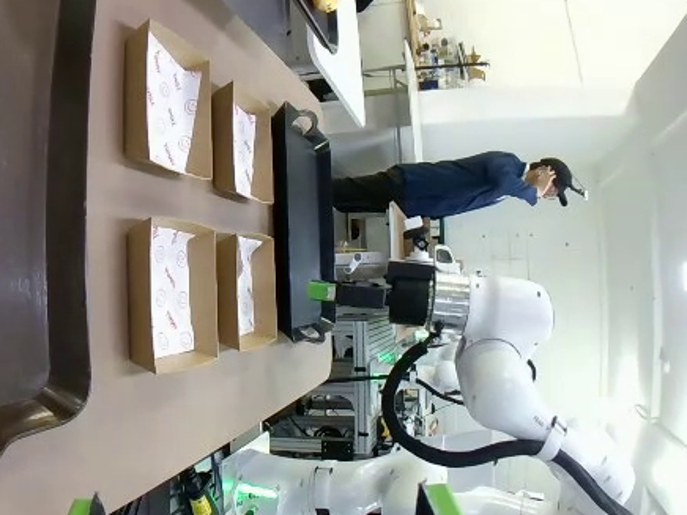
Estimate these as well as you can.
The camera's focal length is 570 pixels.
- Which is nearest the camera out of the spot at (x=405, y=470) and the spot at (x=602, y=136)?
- The spot at (x=405, y=470).
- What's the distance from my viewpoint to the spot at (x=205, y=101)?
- Approximately 2.1 ft.
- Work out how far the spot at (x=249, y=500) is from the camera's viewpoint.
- Approximately 3.2 ft.
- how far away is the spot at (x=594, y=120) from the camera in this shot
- Approximately 12.3 ft.
